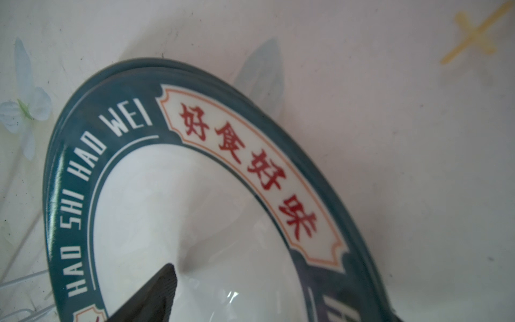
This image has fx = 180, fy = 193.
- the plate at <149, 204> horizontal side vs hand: left
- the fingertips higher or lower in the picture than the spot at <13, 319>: higher
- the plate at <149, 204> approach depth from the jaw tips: 3.0cm
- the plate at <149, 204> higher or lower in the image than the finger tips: higher
